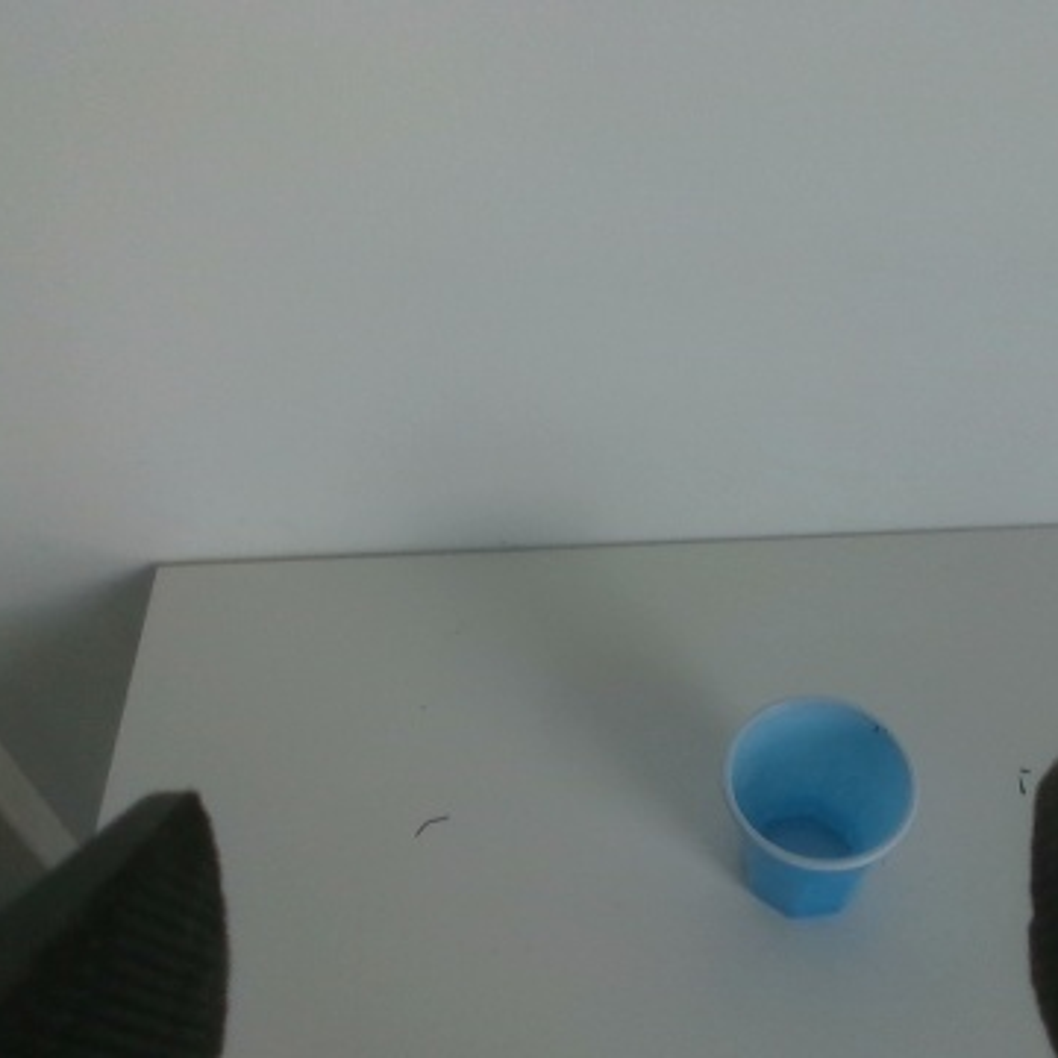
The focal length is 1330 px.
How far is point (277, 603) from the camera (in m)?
0.656
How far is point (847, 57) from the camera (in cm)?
45.4
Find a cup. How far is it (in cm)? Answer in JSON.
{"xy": [818, 806], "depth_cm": 55.2}
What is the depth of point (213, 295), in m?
0.531
